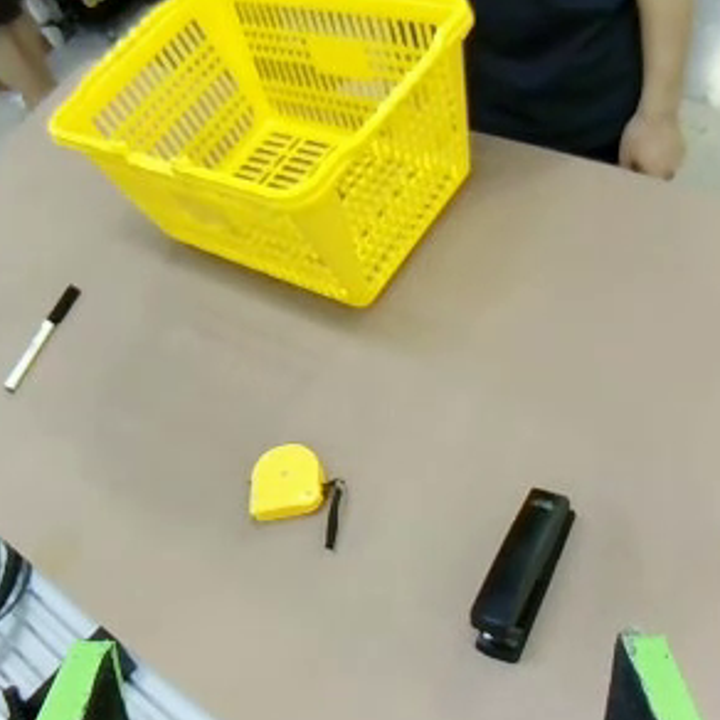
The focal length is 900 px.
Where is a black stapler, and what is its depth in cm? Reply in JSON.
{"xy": [509, 602], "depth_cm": 56.8}
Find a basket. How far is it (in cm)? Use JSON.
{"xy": [277, 117], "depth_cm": 97.4}
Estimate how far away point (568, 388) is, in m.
0.696
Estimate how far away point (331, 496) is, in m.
0.708
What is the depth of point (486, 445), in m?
0.692
